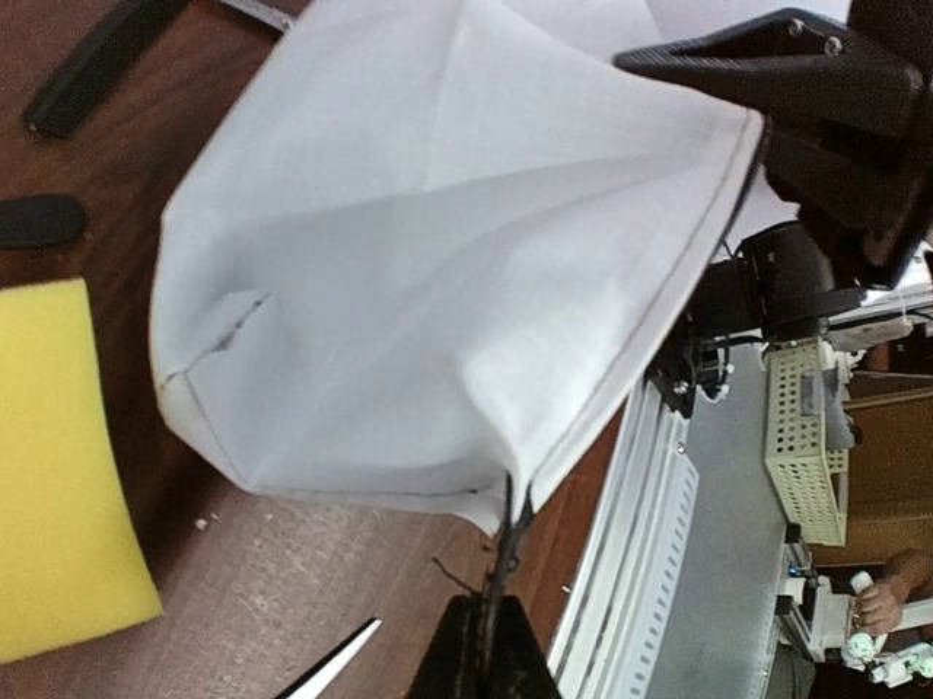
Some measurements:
Query: Identify whether the sponge block at (76, 583) is left or right of the gripper in the image.
Result: Left.
Query: The gripper should point straight at the comb at (121, 37). How far must it move in each in-plane direction?
Result: Left by 5.3 inches, up by 5.8 inches.
Query: Shift needed to aim at the white pouch at (381, 297), excluding any forward motion?
Result: Left by 1.0 inches, up by 2.1 inches.
Query: How far must you still advance to be level with the comb at (121, 37)?
Result: Roughly 3.7 inches.
